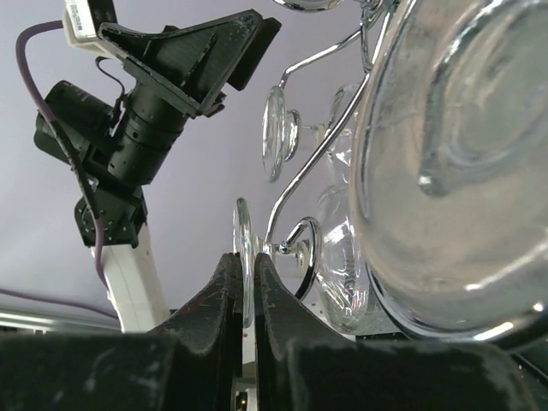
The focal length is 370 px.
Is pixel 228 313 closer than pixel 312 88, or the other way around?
pixel 228 313

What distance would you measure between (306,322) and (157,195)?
72.4cm

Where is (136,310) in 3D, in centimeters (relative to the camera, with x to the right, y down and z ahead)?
(-17.3, 13.2, 45.6)

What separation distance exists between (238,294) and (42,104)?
12.73 inches

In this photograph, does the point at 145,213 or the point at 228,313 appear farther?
the point at 145,213

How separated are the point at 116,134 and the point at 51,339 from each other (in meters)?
0.364

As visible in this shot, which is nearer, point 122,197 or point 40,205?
point 122,197

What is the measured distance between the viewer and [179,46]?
28.4cm

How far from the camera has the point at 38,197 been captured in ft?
2.379

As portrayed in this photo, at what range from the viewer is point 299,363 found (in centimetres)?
3.5

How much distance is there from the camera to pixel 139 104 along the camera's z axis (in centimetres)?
33.9

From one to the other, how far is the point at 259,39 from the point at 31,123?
0.563 metres

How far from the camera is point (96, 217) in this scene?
1.225 feet

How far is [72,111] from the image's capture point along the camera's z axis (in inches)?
13.29

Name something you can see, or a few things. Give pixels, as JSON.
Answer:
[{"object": "thin glass disc", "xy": [243, 244]}]

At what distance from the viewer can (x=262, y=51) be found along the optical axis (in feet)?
1.219

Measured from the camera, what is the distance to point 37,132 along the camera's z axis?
1.121ft

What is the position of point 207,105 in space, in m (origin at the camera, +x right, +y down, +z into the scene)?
(-0.052, -0.078, 0.288)
